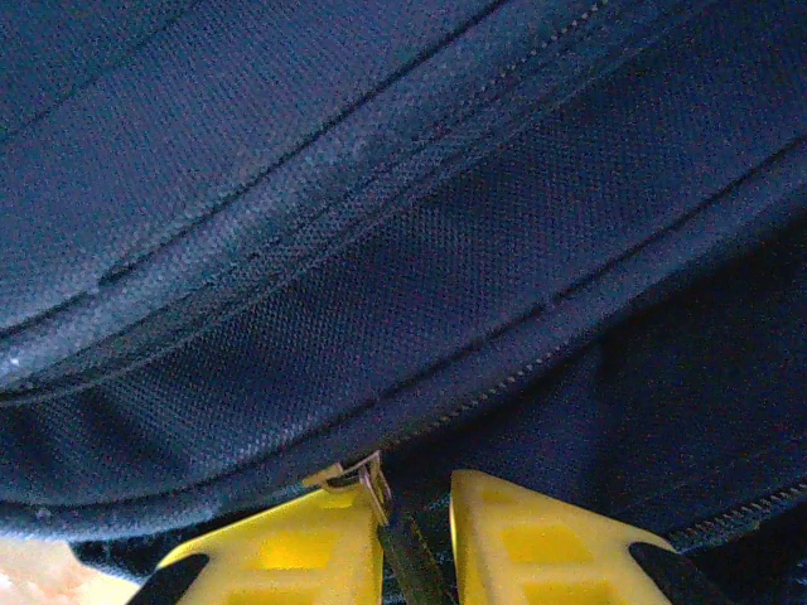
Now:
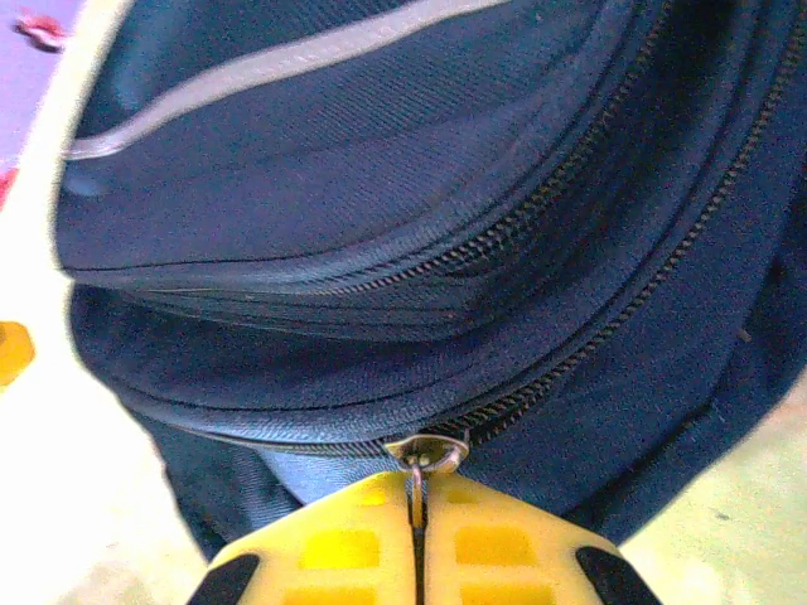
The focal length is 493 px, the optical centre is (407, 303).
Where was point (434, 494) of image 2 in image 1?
on the gripper
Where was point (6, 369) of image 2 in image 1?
out of view
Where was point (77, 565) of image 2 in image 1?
out of view
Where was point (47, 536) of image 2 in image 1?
out of view
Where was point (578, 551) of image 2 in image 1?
on the gripper
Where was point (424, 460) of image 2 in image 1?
moved
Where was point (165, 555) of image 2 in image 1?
out of view
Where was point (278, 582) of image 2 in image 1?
on the gripper
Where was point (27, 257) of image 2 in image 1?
out of view
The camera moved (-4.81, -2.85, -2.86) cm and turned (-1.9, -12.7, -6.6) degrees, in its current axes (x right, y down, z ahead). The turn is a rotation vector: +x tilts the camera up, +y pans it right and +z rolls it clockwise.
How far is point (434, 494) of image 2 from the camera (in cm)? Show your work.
Same point in image 1: it moves with the camera, so can't triangulate
Depth by eye ≈ 8.0 cm
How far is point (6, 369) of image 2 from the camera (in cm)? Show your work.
Same point in image 1: out of view, so can't triangulate
Depth by eye ≈ 17.8 cm
